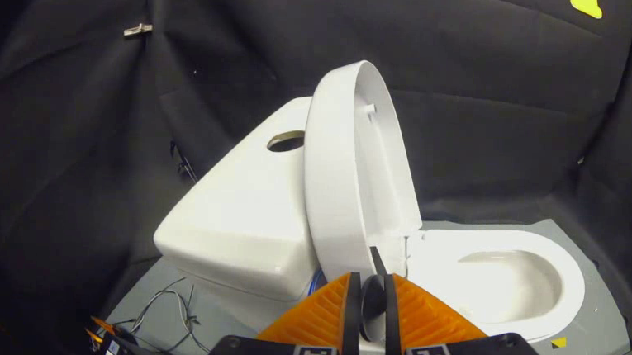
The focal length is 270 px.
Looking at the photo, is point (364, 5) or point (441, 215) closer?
point (364, 5)

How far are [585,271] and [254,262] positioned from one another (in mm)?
1354

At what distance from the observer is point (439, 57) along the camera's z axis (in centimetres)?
65.4

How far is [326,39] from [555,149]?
3.312ft

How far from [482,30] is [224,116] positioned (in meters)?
0.94

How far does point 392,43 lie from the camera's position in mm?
660

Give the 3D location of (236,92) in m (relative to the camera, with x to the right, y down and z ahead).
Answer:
(-0.293, -0.333, 0.866)

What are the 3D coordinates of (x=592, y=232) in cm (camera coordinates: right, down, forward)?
(125.3, 34.6, 69.4)

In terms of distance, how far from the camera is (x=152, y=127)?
0.85 meters

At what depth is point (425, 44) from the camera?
638 mm

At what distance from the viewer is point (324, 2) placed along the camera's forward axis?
607mm

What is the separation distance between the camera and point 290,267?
163 mm

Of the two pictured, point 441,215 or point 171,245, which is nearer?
point 171,245

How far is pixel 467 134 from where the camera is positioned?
2.669 ft

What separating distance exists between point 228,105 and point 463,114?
32.75 inches

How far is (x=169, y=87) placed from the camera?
82.0 cm

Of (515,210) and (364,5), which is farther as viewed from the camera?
(515,210)

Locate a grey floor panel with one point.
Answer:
(594, 322)
